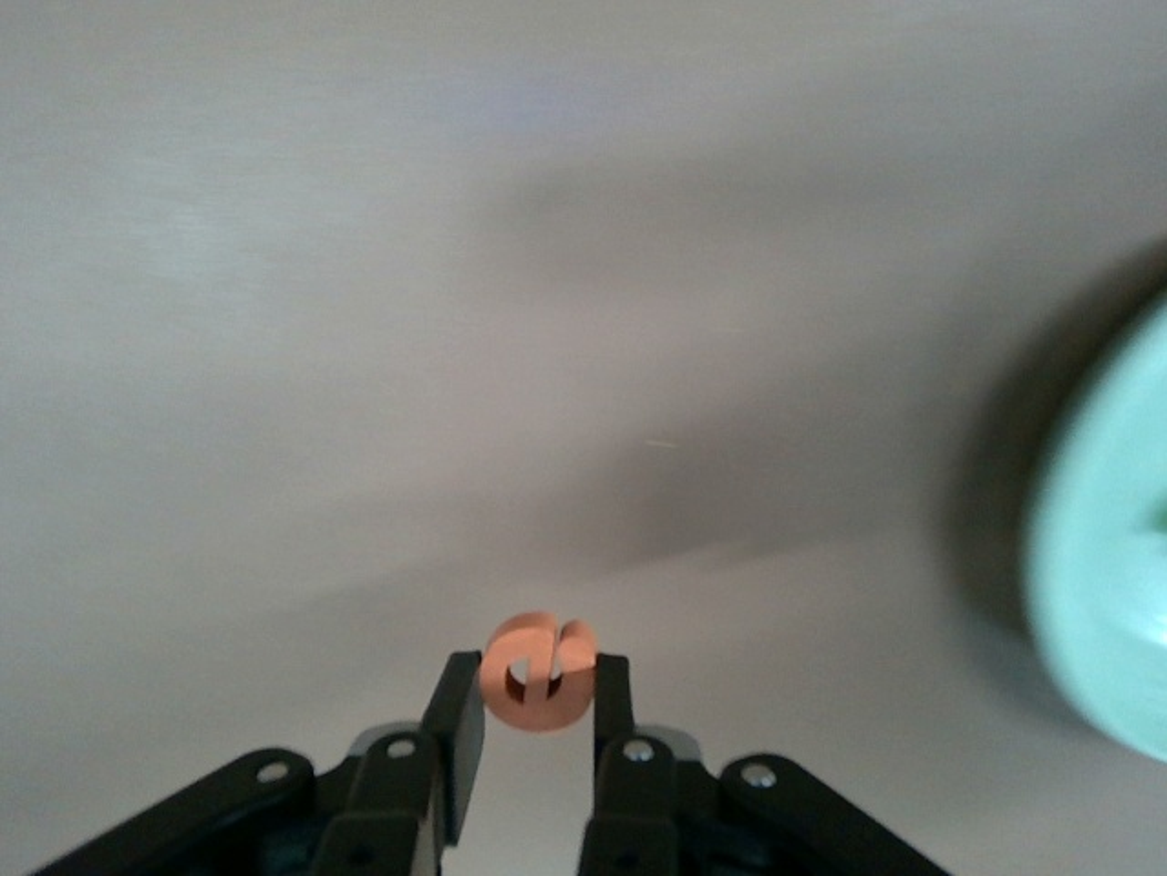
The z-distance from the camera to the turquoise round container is 8.9 in.
